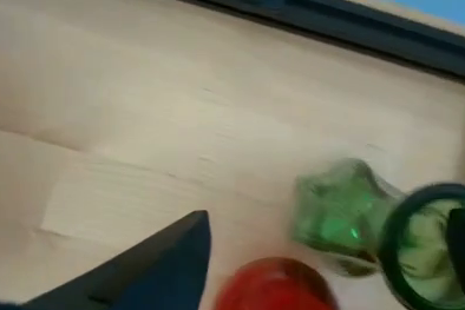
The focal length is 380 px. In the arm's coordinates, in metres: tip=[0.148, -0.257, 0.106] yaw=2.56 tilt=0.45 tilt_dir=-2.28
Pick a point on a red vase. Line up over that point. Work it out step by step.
Red vase: pixel (276, 308)
Where the gripper would land: (297, 214)
Offset right in the picture ≈ -0.014 m
Offset up in the picture ≈ -0.038 m
Picture right, in the arm's axes = (cos(yaw), sin(yaw)) = (cos(2.56), sin(2.56)) = (-0.836, 0.549)
Picture up, in the arm's axes = (-sin(yaw), cos(yaw)) = (-0.549, -0.836)
Move = offset right × picture right + offset up × picture up = -0.014 × (-0.836, 0.549) + (-0.038) × (-0.549, -0.836) = (0.033, 0.024) m
Goal = tip + move = (0.148, -0.257) + (0.033, 0.024) = (0.181, -0.233) m
Distance to move = √(0.033² + 0.024²) = 0.041 m
Lined up before the move (within 0.02 m)? 0.041 ≥ 0.02, so no
